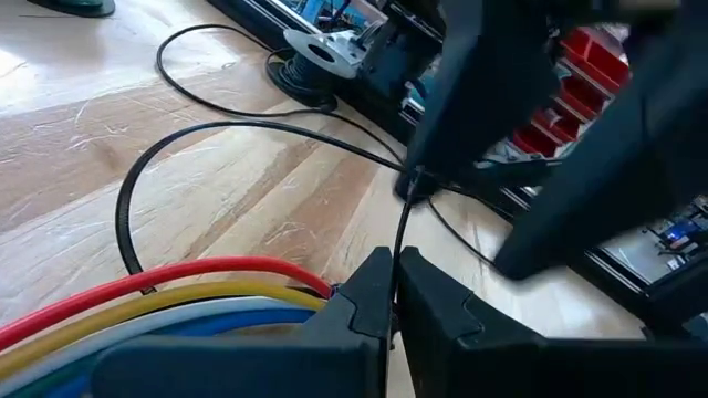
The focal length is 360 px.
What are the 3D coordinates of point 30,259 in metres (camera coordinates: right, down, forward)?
(-0.101, 0.018, 0.110)

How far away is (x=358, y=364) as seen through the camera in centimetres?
3.5

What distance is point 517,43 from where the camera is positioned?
104 mm

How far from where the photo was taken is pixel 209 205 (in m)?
0.17

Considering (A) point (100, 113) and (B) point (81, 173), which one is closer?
(B) point (81, 173)

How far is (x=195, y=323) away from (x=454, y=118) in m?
0.10

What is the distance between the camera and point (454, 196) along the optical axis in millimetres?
337

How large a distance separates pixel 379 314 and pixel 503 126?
0.07m

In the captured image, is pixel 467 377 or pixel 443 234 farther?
pixel 443 234

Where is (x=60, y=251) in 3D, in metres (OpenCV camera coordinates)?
(-0.097, 0.016, 0.117)

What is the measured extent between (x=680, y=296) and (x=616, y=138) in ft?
1.33

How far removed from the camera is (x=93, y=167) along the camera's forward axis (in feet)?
0.48

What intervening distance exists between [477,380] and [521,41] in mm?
96

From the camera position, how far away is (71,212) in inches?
5.01

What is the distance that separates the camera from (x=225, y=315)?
10.9 centimetres

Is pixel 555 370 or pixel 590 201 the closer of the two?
pixel 555 370

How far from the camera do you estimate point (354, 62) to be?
36.0cm
